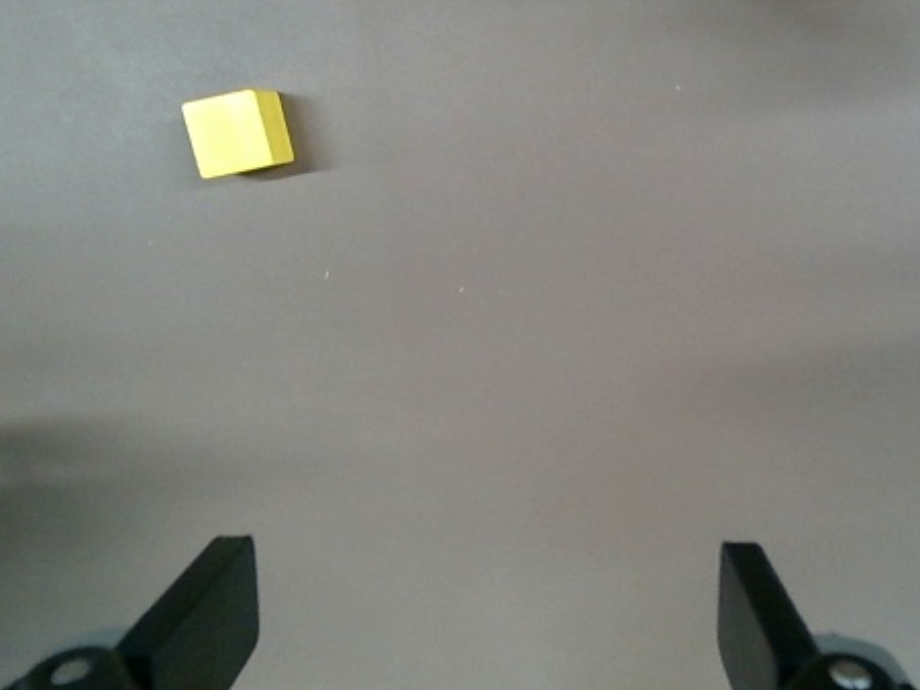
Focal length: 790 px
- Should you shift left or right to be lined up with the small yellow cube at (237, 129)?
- left
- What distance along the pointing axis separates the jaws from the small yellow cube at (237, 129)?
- 36.1 cm
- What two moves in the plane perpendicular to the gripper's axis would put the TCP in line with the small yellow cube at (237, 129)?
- left by 18.6 cm, up by 11.3 cm
